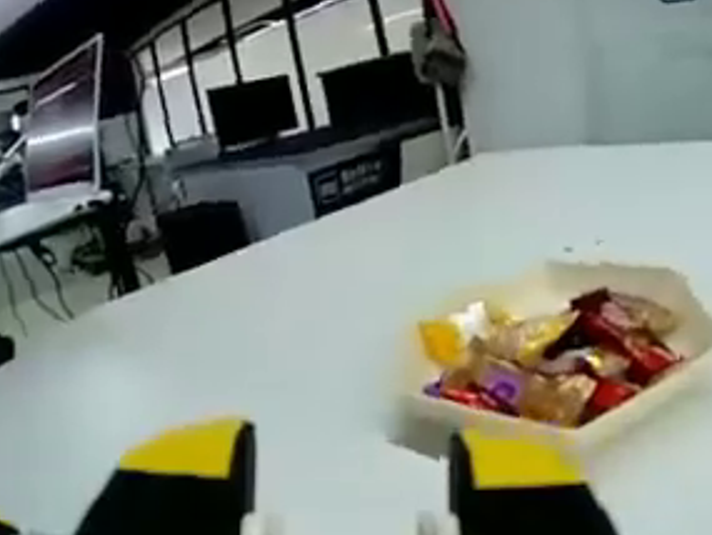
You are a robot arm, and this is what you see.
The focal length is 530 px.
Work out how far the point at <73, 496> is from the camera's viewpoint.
Its depth is about 0.273 m.

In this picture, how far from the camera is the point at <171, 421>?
0.352 m.

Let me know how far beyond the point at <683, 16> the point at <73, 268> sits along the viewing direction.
Looks like 2.187 m.

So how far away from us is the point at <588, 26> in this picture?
Approximately 2.131 m.

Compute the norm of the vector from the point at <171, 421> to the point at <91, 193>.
Looks like 0.477 m.

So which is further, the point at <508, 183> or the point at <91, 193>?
The point at <508, 183> is further away.

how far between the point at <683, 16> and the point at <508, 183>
The distance is about 1.913 m.

